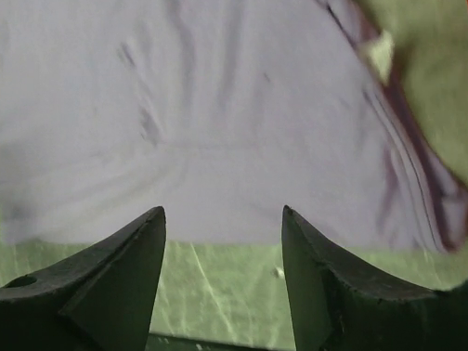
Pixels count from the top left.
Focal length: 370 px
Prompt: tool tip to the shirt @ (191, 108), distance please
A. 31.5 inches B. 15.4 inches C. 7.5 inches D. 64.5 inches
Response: C

